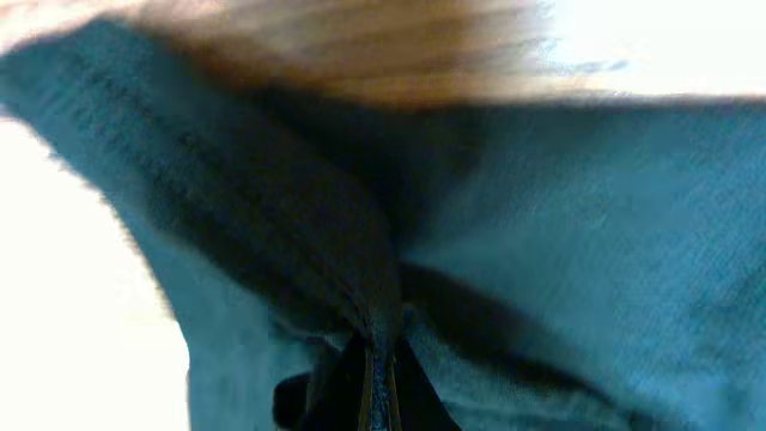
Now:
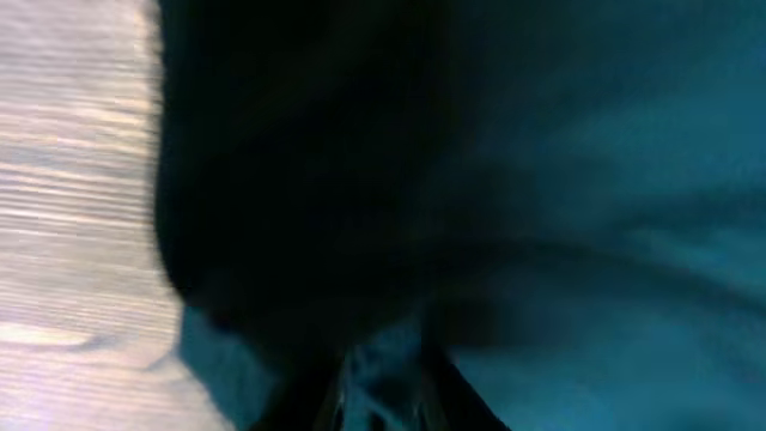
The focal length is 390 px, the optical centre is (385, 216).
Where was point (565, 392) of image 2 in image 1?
out of view
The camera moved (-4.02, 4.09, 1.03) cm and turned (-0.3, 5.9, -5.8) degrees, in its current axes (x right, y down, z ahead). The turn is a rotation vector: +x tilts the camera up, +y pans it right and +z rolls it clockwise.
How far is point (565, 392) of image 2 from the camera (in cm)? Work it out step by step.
In image 1: out of view, so can't triangulate
Depth by eye ≈ 15.7 cm
